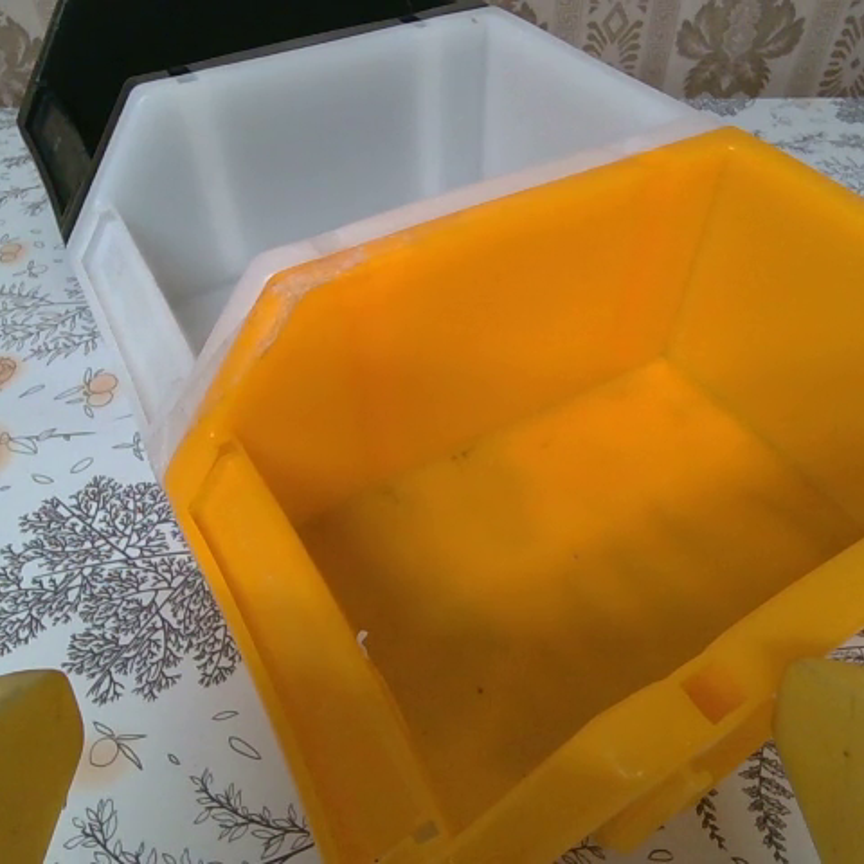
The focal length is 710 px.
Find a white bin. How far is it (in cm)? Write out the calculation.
Position in the image: (247, 170)
Edge pixels: (95, 314), (543, 31)
Size in the image = √((543 − 95)² + (314 − 31)²) = 530 px
Actual size ≈ 18.4 cm
Depth = focal length × actual size ÷ size in the image = 710 × 18.4 ÷ 530 = 24.6 cm
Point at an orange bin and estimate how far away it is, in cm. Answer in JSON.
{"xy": [548, 463], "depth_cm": 21.7}
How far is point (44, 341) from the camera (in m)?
0.27
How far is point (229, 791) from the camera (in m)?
0.16
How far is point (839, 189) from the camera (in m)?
0.17
